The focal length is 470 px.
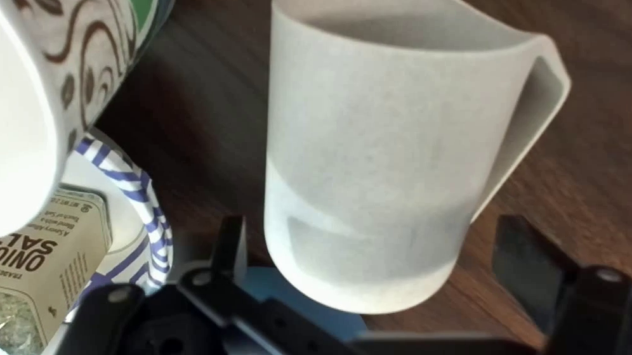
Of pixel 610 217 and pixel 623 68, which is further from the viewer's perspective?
pixel 610 217

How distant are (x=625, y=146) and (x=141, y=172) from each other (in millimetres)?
206

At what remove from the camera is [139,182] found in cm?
19.2

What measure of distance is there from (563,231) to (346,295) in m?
0.148

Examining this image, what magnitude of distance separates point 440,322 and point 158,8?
0.753ft

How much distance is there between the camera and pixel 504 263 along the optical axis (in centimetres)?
15.8

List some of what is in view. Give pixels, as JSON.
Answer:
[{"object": "mug", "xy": [377, 123]}]

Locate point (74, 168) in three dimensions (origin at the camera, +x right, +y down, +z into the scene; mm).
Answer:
(-124, -4, 232)

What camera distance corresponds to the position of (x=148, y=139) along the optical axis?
0.737 feet

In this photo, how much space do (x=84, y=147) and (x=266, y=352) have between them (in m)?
0.134

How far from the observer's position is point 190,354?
115 millimetres

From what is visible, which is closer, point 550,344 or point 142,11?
point 550,344

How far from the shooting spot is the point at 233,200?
0.242 meters

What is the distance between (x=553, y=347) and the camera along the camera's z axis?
0.288ft

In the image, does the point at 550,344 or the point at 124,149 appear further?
the point at 124,149

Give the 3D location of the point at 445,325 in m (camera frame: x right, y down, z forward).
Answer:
(0.076, 0.088, 0.283)

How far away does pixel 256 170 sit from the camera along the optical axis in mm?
230

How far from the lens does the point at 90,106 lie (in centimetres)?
11.1
